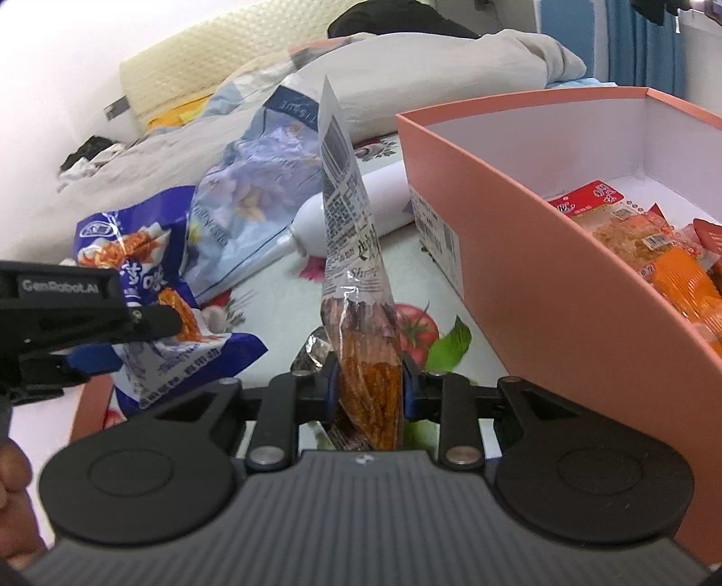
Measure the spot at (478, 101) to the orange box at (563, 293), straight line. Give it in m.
approximately 0.199 metres
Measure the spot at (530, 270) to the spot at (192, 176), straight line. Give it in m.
approximately 0.475 metres
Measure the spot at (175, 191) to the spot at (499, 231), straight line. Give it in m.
approximately 0.205 metres
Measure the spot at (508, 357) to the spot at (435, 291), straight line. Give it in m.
approximately 0.087 metres
